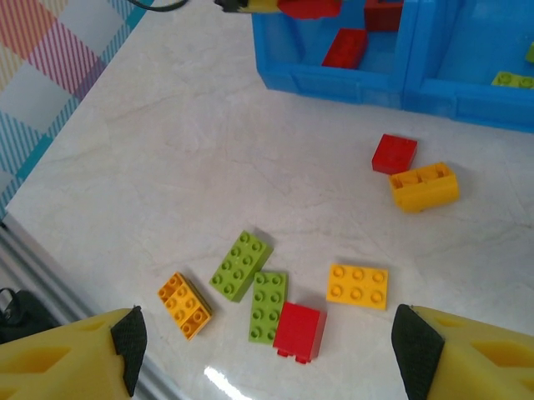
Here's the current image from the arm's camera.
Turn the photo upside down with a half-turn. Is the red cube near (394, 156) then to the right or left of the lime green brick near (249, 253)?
Left
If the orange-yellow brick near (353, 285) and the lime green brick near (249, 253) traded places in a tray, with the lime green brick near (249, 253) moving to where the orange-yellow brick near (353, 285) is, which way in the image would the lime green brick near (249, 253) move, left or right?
Right
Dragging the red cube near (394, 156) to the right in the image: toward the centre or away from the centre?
Away from the centre
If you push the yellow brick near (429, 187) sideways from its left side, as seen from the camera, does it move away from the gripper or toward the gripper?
Away from the gripper
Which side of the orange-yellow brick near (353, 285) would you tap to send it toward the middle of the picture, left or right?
Right
